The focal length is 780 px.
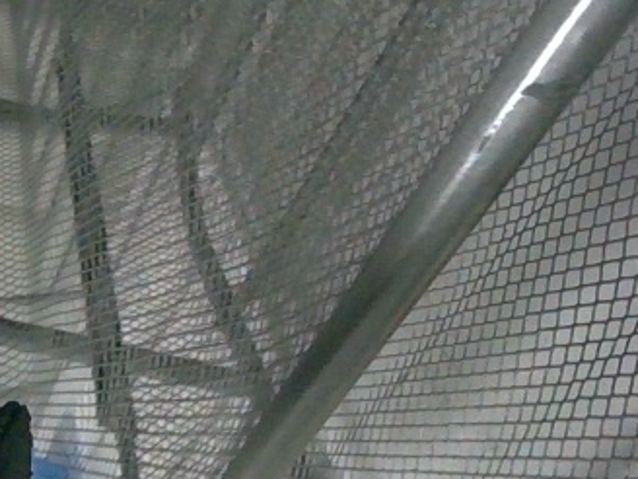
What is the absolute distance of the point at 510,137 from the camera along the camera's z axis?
0.308ft

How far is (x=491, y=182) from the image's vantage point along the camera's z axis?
3.80 inches

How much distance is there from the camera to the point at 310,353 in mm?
111

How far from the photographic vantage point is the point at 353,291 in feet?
0.348
